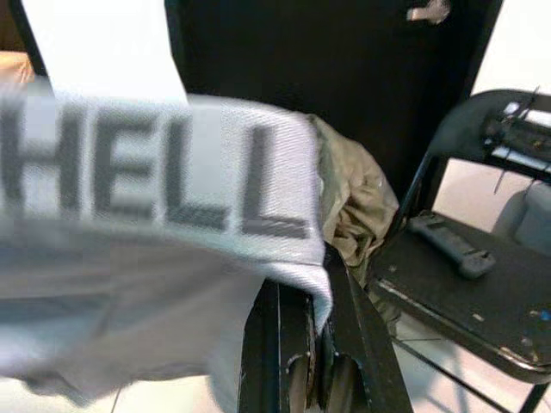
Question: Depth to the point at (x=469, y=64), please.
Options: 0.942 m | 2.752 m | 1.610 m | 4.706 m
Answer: 0.942 m

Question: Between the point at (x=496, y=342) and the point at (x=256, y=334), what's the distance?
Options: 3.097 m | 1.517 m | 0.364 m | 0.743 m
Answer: 0.743 m

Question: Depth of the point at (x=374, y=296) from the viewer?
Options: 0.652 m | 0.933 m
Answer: 0.933 m

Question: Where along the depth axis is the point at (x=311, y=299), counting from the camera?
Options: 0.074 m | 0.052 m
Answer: 0.074 m

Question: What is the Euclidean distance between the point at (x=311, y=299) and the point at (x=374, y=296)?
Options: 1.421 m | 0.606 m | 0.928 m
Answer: 0.928 m

